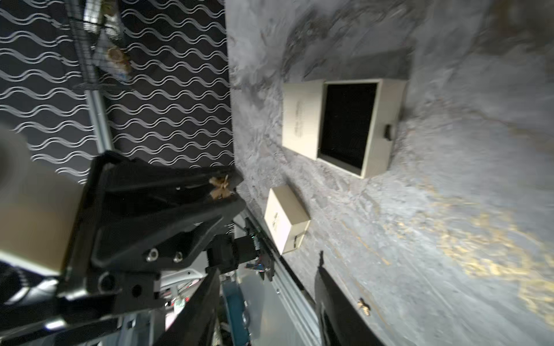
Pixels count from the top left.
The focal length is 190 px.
distance, fingertips to the box seen at (x=341, y=116) ... 15.4 centimetres.
